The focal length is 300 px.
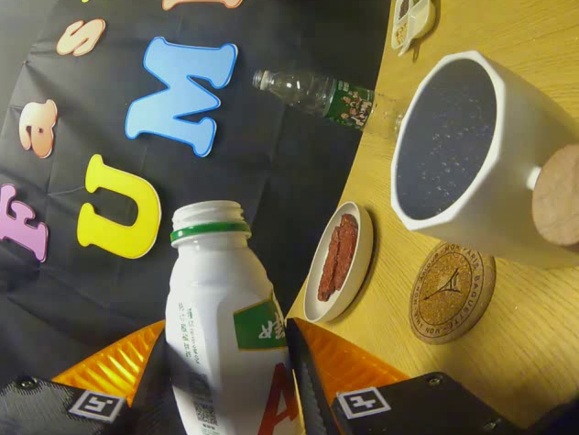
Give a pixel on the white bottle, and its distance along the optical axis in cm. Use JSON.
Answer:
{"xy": [227, 339], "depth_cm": 10.2}

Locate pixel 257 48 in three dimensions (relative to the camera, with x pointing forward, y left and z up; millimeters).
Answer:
(695, 65, 526)

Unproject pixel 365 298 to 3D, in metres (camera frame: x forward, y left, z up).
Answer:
(0.287, -0.079, -0.093)

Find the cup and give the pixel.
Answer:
(465, 155)

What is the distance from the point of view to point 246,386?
97mm

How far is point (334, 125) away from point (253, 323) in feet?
2.331

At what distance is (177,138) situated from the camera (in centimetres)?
75.3

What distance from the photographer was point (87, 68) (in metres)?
0.724

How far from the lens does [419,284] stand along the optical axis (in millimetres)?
194

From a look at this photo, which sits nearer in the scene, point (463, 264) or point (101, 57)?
point (463, 264)

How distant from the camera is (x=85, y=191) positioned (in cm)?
79.5

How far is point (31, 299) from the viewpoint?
0.878m

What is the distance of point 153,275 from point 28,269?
0.627 metres

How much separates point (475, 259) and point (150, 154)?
2.712 feet

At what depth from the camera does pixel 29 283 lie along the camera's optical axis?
2.840ft

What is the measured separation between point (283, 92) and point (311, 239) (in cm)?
51.6

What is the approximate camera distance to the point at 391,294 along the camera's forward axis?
0.243 meters

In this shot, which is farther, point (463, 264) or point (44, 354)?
point (44, 354)

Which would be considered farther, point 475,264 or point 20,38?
point 20,38
